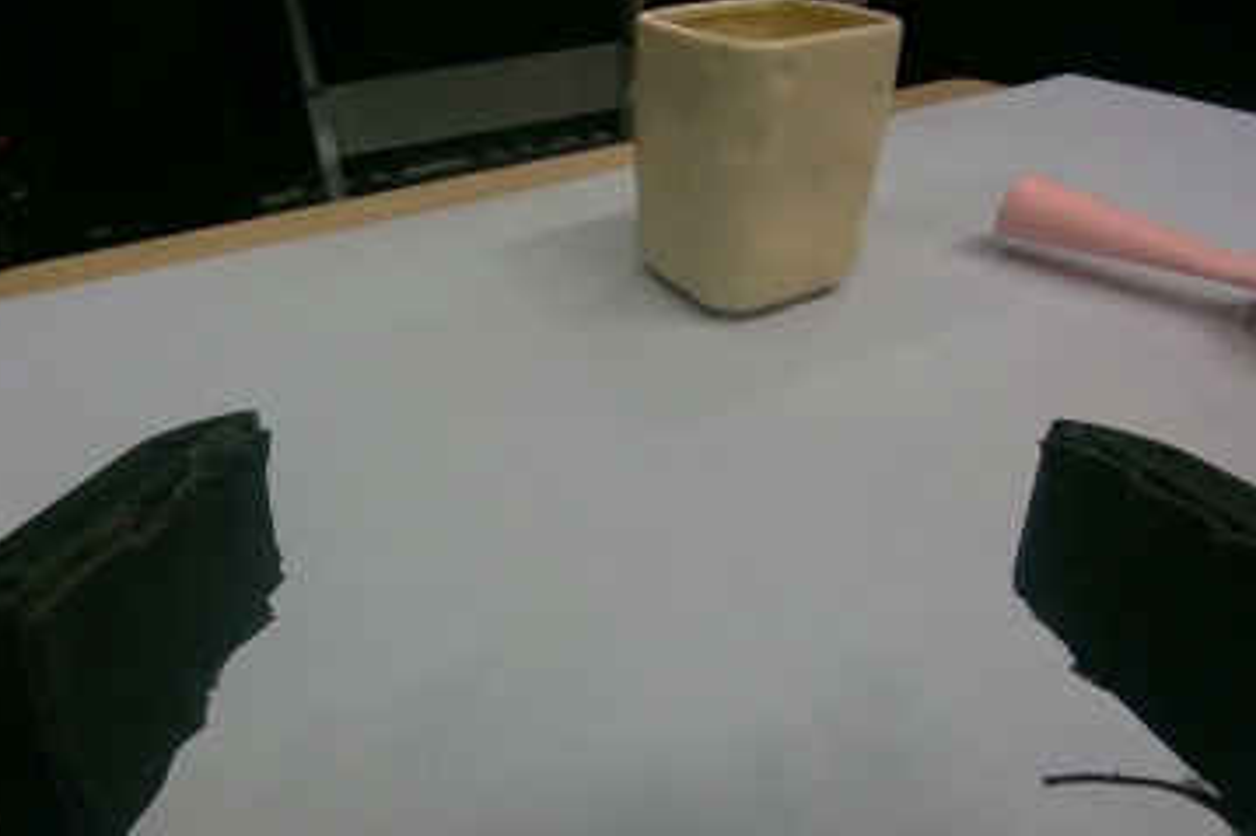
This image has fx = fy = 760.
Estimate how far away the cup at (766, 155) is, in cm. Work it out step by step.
Real span ≈ 9.9 cm
Endpoints: (634, 155), (879, 155)
Apparent span = 879 - 634 = 245 px
Depth = focal length × real span / apparent span = 760 × 9.9 / 245 = 30.7 cm
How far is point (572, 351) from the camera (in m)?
0.313
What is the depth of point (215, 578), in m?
0.075
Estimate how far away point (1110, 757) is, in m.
0.171
